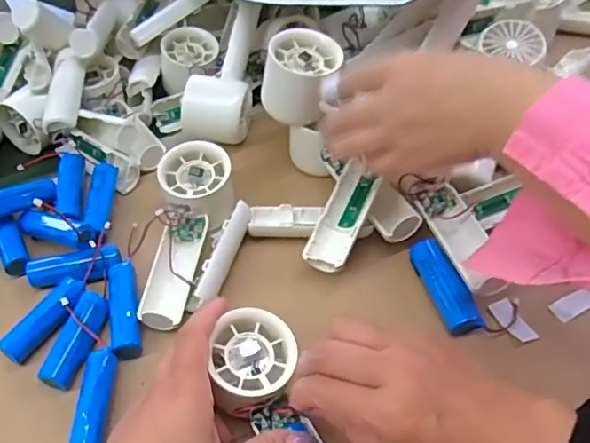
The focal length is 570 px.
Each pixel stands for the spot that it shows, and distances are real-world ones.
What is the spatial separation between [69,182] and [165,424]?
26.8 cm

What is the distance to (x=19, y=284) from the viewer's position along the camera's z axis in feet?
1.41

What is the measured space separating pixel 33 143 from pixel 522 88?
432 mm

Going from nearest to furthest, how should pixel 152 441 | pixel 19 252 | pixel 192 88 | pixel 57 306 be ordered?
pixel 152 441
pixel 57 306
pixel 19 252
pixel 192 88

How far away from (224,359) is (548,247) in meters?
0.22

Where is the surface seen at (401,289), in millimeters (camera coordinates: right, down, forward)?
(75, 51, 432)

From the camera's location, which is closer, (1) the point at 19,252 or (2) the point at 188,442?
(2) the point at 188,442

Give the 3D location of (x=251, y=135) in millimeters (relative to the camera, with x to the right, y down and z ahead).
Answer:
(-43, -80, 543)

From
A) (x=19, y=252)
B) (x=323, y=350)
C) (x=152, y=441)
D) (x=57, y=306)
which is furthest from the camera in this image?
(x=19, y=252)

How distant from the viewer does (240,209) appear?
451 millimetres

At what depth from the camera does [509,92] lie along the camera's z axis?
1.159 ft

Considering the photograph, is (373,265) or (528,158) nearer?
(528,158)

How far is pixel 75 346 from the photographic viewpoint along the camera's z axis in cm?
37.4

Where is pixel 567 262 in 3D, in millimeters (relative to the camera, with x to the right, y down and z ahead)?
(163, 26, 377)

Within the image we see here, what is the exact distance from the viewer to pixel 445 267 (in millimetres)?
431

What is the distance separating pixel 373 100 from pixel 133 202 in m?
0.23

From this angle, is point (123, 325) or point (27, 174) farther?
point (27, 174)

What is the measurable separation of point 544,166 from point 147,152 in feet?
1.03

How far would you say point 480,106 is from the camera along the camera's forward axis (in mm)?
357

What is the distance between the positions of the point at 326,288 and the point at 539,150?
163 mm

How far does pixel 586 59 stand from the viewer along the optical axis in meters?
0.54

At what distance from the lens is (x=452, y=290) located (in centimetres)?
42.1

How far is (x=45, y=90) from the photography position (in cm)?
51.4
